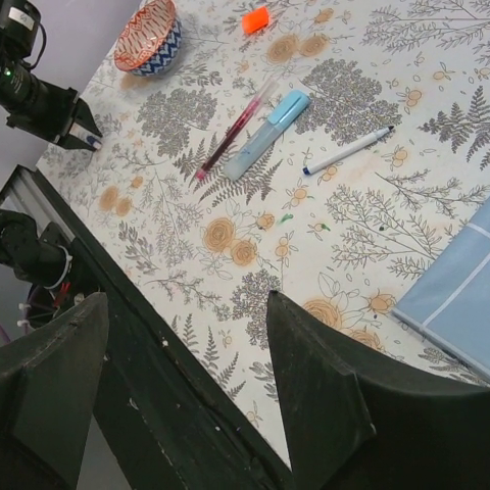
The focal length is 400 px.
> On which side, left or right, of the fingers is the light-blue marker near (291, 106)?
right
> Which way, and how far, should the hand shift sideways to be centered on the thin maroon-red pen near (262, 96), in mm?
right 82 mm
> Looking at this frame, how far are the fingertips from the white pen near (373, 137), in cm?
~29.8 cm
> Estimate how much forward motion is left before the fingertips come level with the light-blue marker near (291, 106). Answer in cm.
~30.4 cm
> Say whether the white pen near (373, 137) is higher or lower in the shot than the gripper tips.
higher
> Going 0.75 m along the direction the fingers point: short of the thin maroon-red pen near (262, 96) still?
no
